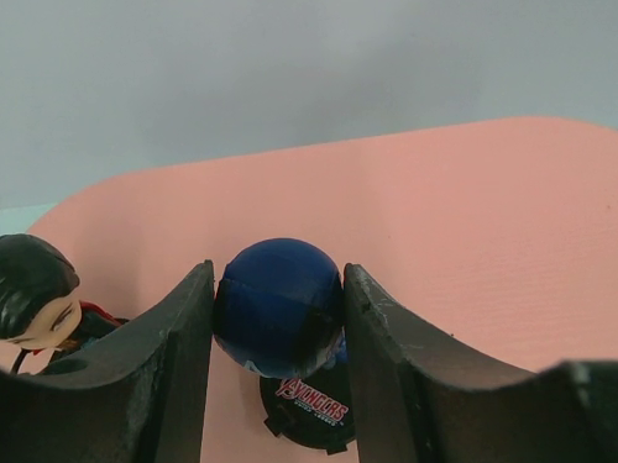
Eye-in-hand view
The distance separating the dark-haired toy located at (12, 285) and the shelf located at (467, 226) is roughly 21.1 cm.
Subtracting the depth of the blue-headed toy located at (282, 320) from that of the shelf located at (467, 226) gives 12.6 cm.
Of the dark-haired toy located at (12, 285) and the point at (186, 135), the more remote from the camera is the point at (186, 135).
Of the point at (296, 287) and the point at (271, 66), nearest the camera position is the point at (296, 287).
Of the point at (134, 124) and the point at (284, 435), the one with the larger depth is the point at (134, 124).
